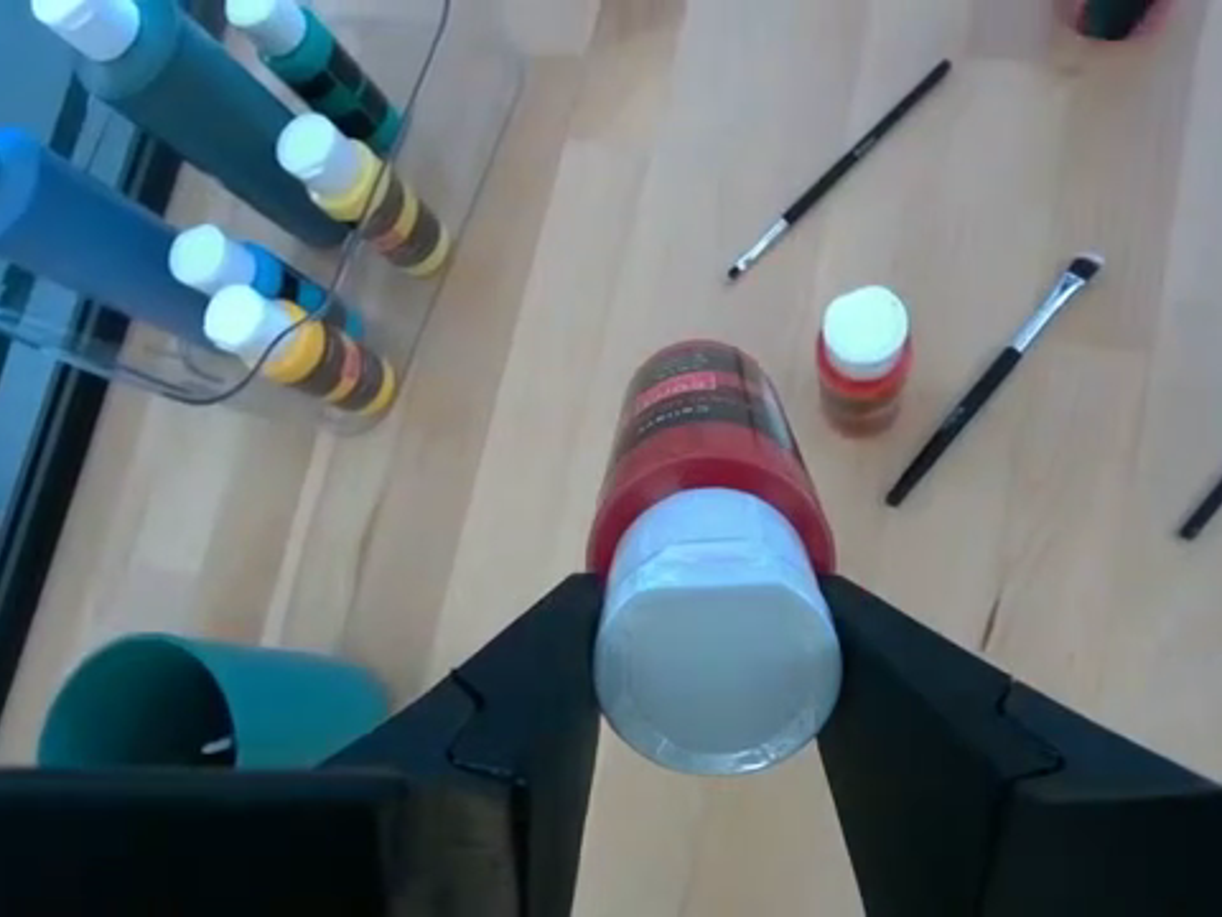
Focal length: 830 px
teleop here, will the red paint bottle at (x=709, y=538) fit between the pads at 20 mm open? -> Nope.
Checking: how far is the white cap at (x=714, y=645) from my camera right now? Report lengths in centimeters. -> That's 8.7 cm.
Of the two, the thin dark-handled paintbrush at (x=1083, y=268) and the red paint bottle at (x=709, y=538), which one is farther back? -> The farther one is the thin dark-handled paintbrush.
